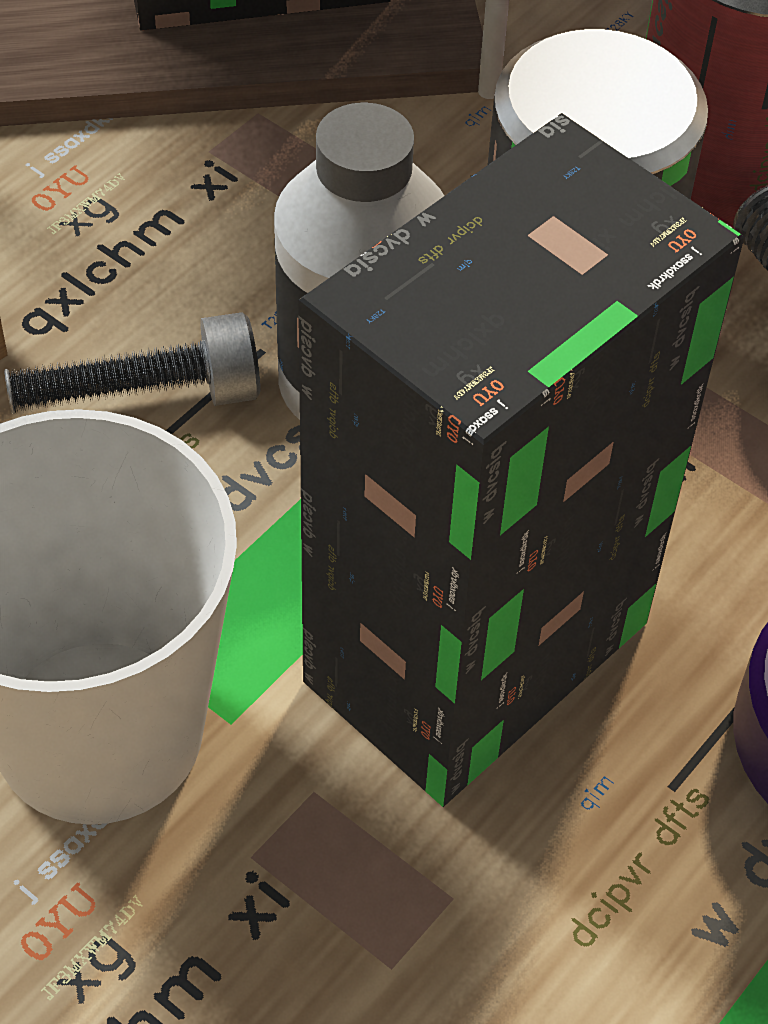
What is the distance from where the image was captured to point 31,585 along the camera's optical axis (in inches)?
23.31

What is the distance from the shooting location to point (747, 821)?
0.59 m

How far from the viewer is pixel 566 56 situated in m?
0.61

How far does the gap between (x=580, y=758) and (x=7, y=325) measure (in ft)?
0.85

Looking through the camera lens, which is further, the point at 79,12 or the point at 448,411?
the point at 79,12

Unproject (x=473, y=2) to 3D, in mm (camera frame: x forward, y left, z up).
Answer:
(794, -36, 206)

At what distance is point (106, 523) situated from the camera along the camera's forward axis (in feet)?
1.91

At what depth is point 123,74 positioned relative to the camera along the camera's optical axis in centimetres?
76.3

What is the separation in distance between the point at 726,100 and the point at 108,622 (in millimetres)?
281

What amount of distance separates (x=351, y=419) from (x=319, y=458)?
0.03 m

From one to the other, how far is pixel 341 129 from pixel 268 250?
13.1 centimetres

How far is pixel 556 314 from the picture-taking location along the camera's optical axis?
1.548ft

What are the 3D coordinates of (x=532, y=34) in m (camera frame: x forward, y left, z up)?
(0.802, -0.061, 0.195)

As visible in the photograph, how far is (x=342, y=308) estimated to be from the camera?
0.47 m

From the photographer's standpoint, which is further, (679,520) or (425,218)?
(679,520)

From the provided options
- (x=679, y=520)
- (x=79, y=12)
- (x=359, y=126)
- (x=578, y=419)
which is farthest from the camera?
(x=79, y=12)

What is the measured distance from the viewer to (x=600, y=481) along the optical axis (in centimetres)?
52.1
